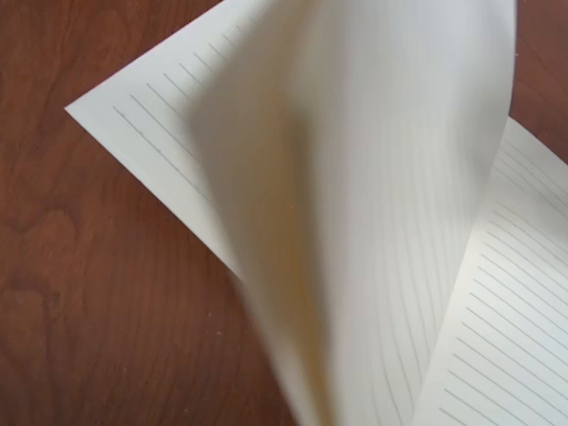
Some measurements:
pixel 465,331 range from camera ... 174 millimetres
more distant: pixel 169,100 or pixel 173,400 ... pixel 169,100
spatial distance pixel 53,74 to pixel 117,335 ... 126 millimetres
depth to pixel 117,335 ... 166 millimetres
d(pixel 169,100, pixel 465,331) ... 182 millimetres
depth at pixel 114,241 ... 184 millimetres
